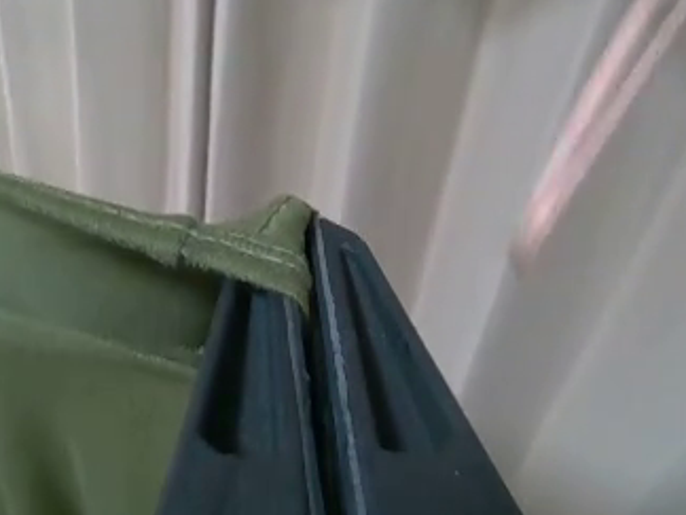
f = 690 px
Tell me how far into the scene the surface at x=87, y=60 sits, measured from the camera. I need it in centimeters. Roughly 76.1 centimeters.
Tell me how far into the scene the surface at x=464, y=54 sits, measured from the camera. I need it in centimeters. Roughly 62.7 centimeters.
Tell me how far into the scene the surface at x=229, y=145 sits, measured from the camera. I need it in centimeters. Roughly 77.8 centimeters.
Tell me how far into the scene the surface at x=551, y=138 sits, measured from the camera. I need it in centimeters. Roughly 67.4 centimeters.
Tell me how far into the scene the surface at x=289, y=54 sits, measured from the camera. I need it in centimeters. Roughly 70.5 centimeters.
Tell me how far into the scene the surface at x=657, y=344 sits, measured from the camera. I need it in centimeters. Roughly 72.3 centimeters.
